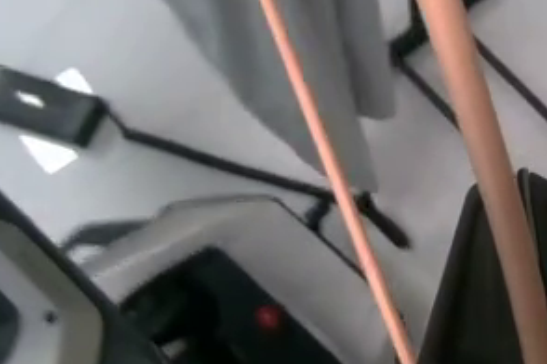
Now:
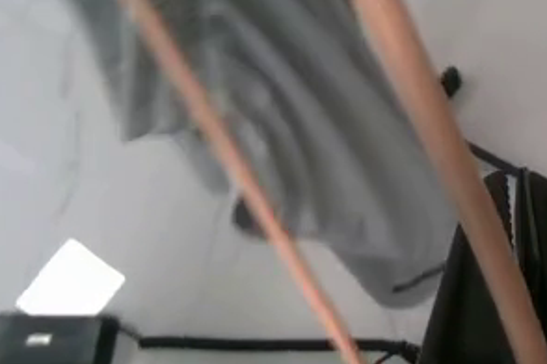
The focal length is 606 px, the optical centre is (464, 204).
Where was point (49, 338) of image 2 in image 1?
[40, 102]
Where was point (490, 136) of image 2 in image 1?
[507, 48]
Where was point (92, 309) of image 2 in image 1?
[88, 89]
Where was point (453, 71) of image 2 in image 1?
out of view
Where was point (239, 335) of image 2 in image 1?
[217, 153]
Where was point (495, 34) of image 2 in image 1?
out of view
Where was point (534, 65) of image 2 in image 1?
out of view
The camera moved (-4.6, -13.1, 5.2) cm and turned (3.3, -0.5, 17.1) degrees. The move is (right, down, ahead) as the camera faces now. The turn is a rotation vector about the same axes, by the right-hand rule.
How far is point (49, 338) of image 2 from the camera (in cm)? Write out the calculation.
In image 1: (40, 102)
Lens distortion: too large to triangulate
Depth ≈ 108.1 cm
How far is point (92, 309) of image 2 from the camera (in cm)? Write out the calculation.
In image 1: (88, 89)
Lens distortion: too large to triangulate
Depth ≈ 112.9 cm
